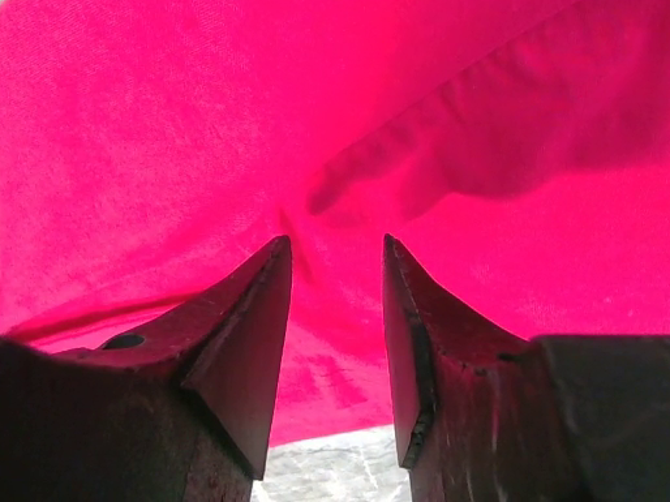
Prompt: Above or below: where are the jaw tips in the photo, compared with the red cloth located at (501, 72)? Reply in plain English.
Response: The jaw tips appear below the red cloth located at (501, 72) in the photo.

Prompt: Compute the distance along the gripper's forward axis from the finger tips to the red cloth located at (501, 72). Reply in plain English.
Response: 0.029 metres along the approach axis.

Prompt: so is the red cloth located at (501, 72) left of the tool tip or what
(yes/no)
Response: No.

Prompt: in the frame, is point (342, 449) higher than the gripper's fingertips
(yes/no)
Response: No.

